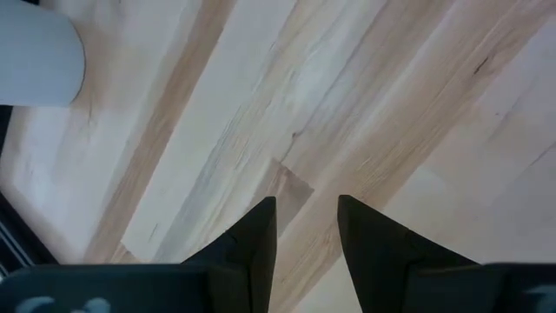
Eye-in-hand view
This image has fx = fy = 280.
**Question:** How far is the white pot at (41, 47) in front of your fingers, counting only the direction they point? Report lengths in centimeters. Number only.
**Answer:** 17.5

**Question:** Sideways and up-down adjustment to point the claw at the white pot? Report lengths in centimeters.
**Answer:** 22.8 left and 6.5 up

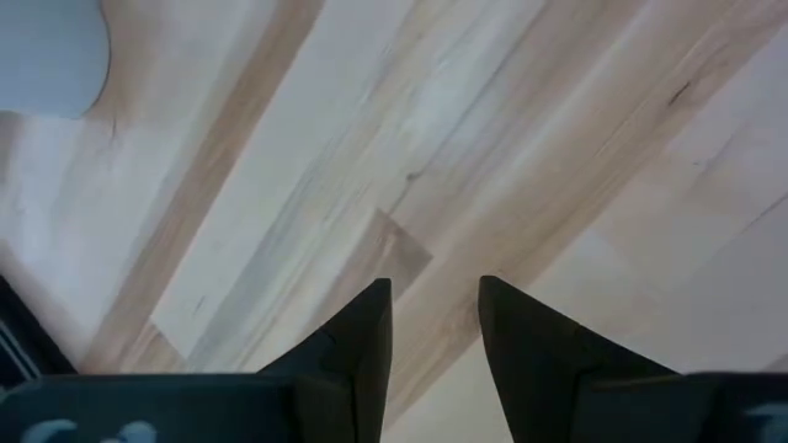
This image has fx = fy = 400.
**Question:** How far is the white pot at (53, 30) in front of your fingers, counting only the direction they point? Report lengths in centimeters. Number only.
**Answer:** 17.7

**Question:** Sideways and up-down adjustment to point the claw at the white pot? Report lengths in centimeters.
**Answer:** 22.6 left and 8.6 up

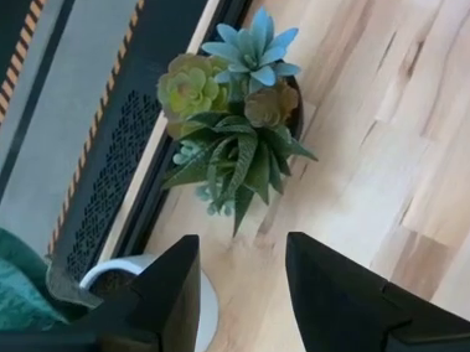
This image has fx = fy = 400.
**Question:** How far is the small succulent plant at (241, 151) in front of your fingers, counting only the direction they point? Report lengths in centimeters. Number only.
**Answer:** 13.2

